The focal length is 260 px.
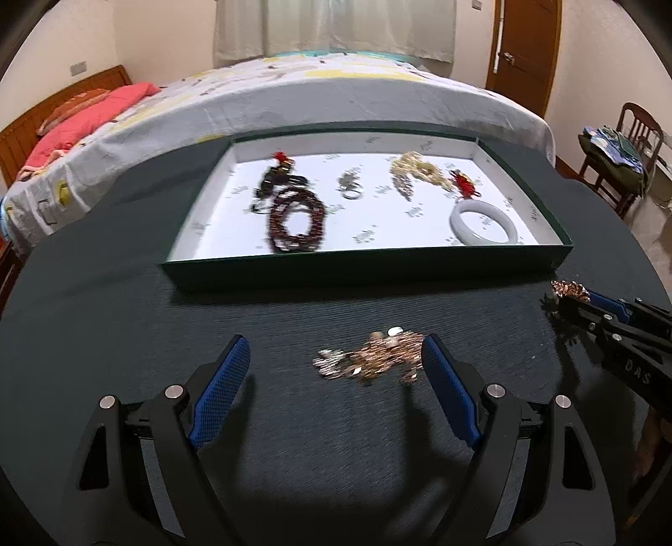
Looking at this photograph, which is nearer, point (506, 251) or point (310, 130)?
point (506, 251)

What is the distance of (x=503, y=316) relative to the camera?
0.153 m

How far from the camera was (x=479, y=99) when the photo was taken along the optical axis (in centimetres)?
39.9

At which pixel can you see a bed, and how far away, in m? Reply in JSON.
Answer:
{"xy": [294, 93], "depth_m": 0.397}

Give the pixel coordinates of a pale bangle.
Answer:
[483,221]

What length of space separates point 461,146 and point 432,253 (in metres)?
0.240

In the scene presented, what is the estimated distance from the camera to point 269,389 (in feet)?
0.420

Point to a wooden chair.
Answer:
[621,168]

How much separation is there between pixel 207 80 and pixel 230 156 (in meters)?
0.919

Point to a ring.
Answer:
[351, 189]

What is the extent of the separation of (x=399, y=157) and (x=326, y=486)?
32.8 cm

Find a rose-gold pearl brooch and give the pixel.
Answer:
(569,290)

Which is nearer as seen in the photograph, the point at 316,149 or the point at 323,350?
the point at 323,350

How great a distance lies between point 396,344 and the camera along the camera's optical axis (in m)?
0.141

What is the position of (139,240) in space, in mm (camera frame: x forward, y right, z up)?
(209, -203, 32)

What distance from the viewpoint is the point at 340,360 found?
0.452 feet

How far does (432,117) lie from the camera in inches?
16.83

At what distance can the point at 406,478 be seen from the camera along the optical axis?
9.6 centimetres

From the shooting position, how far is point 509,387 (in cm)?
12.2

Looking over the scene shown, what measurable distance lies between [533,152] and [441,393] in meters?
0.622

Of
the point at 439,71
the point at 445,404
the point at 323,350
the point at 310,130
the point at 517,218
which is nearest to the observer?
the point at 445,404

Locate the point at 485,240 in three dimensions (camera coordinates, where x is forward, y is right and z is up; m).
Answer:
(0.189, 0.124, 0.026)

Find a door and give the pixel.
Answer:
(525, 51)
